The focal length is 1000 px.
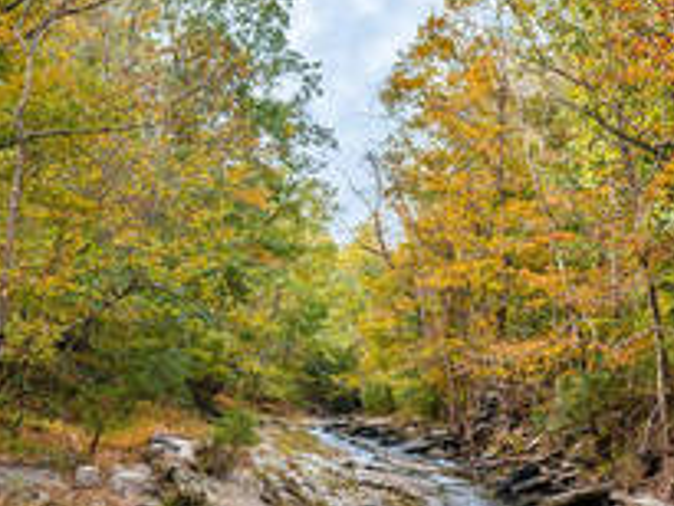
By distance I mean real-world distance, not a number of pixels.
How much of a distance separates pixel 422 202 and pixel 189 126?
15.5m

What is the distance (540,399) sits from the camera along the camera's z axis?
1164 inches

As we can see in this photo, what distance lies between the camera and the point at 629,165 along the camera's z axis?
62.5 feet

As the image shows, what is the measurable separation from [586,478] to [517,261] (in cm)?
674

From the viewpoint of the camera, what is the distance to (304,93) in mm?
36242

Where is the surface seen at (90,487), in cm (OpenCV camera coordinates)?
(-482, 465, 1961)

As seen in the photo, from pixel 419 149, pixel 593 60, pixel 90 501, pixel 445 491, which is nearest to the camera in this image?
pixel 593 60

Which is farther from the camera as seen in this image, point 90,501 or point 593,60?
point 90,501

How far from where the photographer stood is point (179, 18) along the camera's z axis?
33016 mm

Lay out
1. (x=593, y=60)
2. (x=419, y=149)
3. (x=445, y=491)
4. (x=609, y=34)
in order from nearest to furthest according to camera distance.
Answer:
1. (x=609, y=34)
2. (x=593, y=60)
3. (x=445, y=491)
4. (x=419, y=149)

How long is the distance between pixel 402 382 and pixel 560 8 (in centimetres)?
2181

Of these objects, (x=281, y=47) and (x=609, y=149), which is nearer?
(x=609, y=149)

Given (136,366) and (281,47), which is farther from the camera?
(281,47)

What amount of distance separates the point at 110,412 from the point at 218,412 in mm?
10584

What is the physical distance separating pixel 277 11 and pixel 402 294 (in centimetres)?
1035

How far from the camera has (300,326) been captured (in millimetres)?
38597

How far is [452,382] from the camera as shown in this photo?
106ft

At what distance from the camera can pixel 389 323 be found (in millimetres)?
33151

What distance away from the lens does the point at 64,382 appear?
80.5 feet

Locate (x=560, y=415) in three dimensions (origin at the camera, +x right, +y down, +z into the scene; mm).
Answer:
(5531, 4026, 24067)

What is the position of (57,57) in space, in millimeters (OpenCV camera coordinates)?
(-5648, -3922, 21190)

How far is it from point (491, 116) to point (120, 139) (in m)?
11.3

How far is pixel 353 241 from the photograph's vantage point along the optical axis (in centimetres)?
3985
